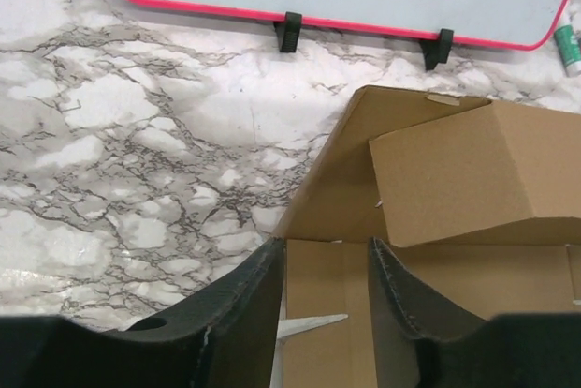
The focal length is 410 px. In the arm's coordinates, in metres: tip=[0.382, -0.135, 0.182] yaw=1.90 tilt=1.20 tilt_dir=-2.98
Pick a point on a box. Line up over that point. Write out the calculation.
Box: at (513, 192)
Where the gripper would land: (244, 282)
Error right in the picture ≈ 0.074 m
Error up in the picture ≈ 0.023 m
Picture right, in the arm's axes = (cos(yaw), sin(yaw)) = (cos(1.90), sin(1.90)) = (-0.323, 0.946)
Picture up, in the arm's axes = (-sin(yaw), cos(yaw)) = (-0.946, -0.323)
Move = error right × picture right + error up × picture up = 0.074 × (-0.323, 0.946) + 0.023 × (-0.946, -0.323) = (-0.046, 0.063) m
New position = tip + move = (0.382, -0.135) + (-0.046, 0.063) = (0.336, -0.072) m
Length of the move = √((-0.046)² + 0.063²) = 0.078 m
Lined up before moving (within 0.02 m)? 0.078 ≥ 0.02, so no
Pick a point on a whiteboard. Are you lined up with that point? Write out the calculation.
Whiteboard: at (499, 3)
Where the gripper would land: (244, 282)
Error right in the picture ≈ 0.211 m
Error up in the picture ≈ 0.262 m
Picture right, in the arm's axes = (cos(yaw), sin(yaw)) = (cos(1.90), sin(1.90)) = (-0.323, 0.946)
Picture up, in the arm's axes = (-sin(yaw), cos(yaw)) = (-0.946, -0.323)
Move = error right × picture right + error up × picture up = 0.211 × (-0.323, 0.946) + 0.262 × (-0.946, -0.323) = (-0.316, 0.115) m
New position = tip + move = (0.382, -0.135) + (-0.316, 0.115) = (0.066, -0.020) m
Length of the move = √((-0.316)² + 0.115²) = 0.336 m
Lined up (within 0.02 m)? 0.336 ≥ 0.02, so no
